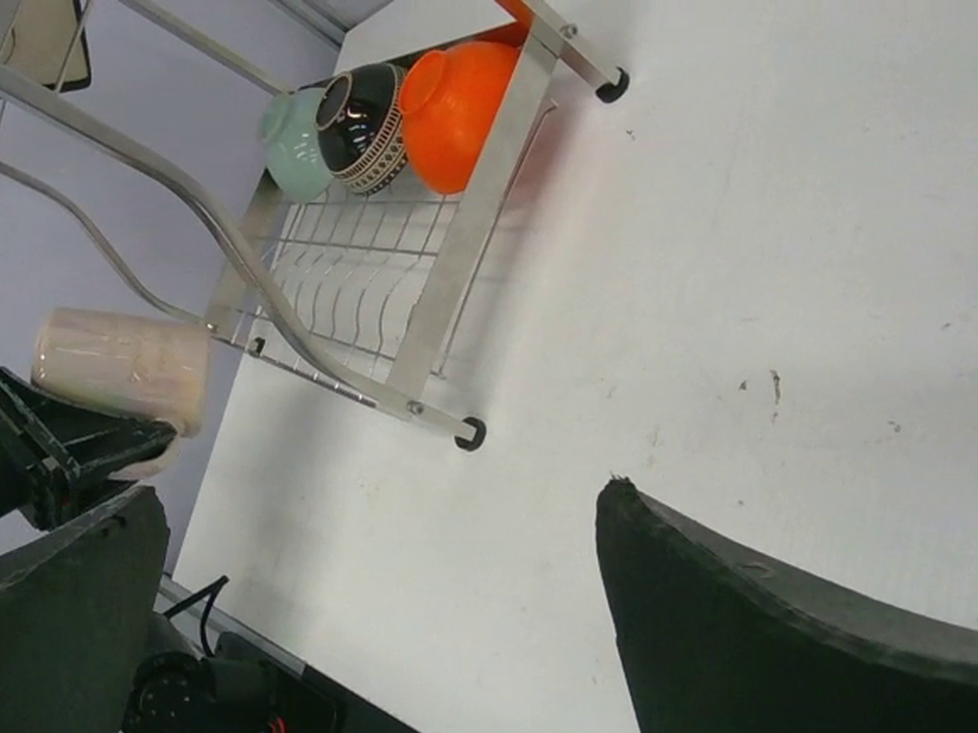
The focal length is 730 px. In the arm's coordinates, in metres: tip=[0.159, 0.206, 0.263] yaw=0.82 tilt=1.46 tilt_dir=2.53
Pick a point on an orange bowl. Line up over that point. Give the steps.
Orange bowl: at (455, 85)
Where the gripper would land: (850, 654)
Offset right in the image ≈ -0.099 m
Offset up in the image ≈ 0.361 m
Image right, in the arm's axes = (cos(yaw), sin(yaw)) = (cos(0.82), sin(0.82)) = (0.682, 0.731)
Image up, in the arm's axes = (-sin(yaw), cos(yaw)) = (-0.731, 0.682)
Move = offset right × image right + offset up × image up = -0.099 × (0.682, 0.731) + 0.361 × (-0.731, 0.682) = (-0.331, 0.174) m
Goal = tip + move = (0.159, 0.206) + (-0.331, 0.174) = (-0.172, 0.380) m
Distance to move = √((-0.331)² + 0.174²) = 0.374 m
Lined up to begin with (within 0.02 m)? 0.374 ≥ 0.02, so no
